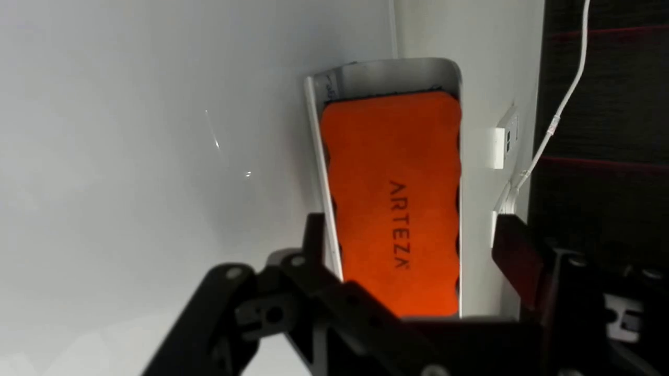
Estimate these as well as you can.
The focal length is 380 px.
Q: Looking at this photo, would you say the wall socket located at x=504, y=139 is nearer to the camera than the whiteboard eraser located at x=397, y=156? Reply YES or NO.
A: NO
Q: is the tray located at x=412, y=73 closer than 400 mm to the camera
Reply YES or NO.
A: YES
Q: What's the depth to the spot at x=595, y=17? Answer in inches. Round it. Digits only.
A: 34
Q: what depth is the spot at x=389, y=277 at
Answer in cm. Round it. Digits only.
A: 18
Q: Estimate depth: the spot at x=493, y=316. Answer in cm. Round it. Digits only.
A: 82
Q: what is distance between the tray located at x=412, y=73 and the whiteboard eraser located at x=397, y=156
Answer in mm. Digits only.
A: 41
